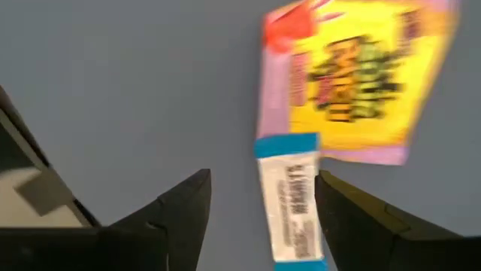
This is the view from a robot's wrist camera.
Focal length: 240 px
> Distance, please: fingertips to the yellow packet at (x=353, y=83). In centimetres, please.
6.1 cm.
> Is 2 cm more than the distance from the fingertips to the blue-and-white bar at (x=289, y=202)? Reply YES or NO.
NO.
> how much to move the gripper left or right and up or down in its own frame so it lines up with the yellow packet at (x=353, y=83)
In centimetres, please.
Right by 4.1 cm, up by 4.0 cm.
